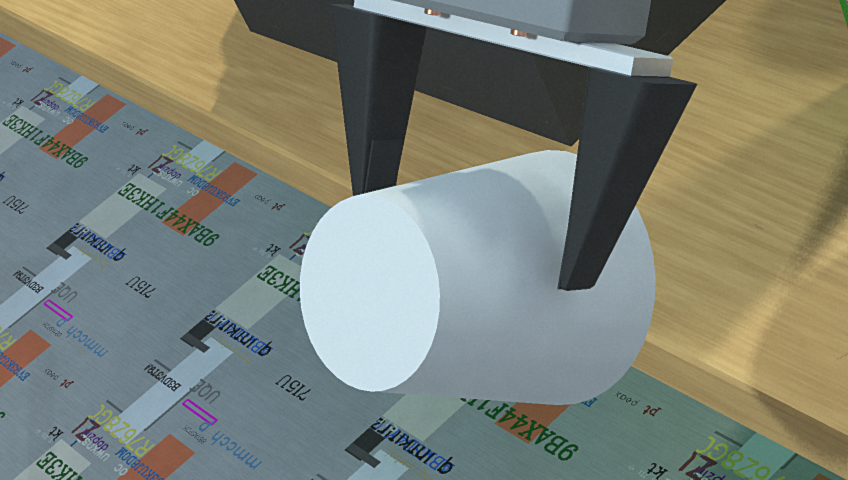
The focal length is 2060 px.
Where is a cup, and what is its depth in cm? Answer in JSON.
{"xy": [473, 289], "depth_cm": 57.6}
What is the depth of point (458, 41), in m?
0.965
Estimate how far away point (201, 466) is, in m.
2.048
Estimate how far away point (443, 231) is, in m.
0.576
